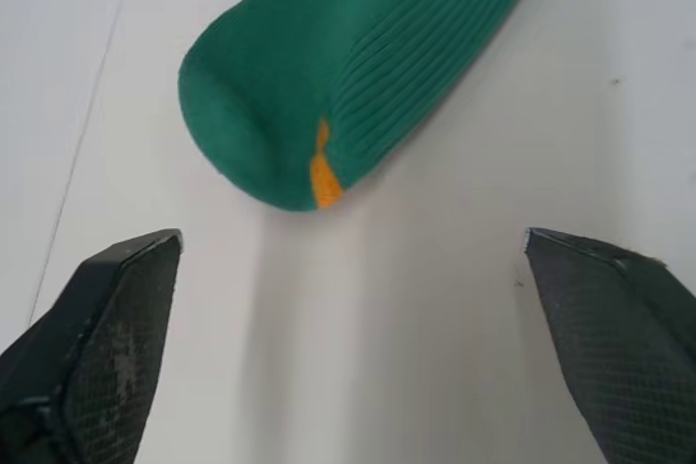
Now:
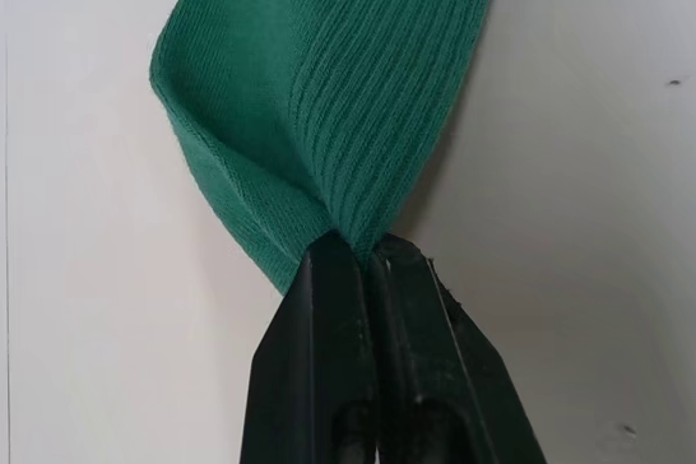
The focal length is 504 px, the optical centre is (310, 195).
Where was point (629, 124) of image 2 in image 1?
[596, 116]
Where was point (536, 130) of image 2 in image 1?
[528, 106]
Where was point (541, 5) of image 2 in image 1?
[556, 17]
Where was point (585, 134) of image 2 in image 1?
[563, 117]
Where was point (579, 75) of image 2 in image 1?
[570, 74]
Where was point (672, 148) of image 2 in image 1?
[621, 139]
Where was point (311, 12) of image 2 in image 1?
out of view
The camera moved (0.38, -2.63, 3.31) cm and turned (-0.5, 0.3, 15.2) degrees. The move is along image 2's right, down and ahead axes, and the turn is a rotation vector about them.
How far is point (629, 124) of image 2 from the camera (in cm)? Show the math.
Match in image 1: (596, 116)
Lens distortion: small
With the camera's turn undone = (596, 116) rotated by (0.5, -0.3, -15.2) degrees = (562, 40)
Disparity in y = 40 - 124 = -84 px
Pixels from centre = 40 - 195 = -155 px
Depth = (focal length * move down - pixels from centre * move ahead) / disparity = (504 * (-2.63) - (-155) * 3.31) / (-84) = (-1325.52 - (-513.05)) / (-84) = -812.47 / (-84) = 9.7 cm
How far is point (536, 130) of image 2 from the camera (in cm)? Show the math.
Match in image 1: (528, 106)
Lens distortion: small
With the camera's turn undone = (528, 106) rotated by (0.5, -0.3, -15.2) degrees = (494, 48)
Disparity in y = 48 - 130 = -82 px
Pixels from centre = 48 - 195 = -147 px
Depth = (focal length * move down - pixels from centre * move ahead) / disparity = (504 * (-2.63) - (-147) * 3.31) / (-82) = (-1325.52 - (-486.57)) / (-82) = -838.95 / (-82) = 10.2 cm
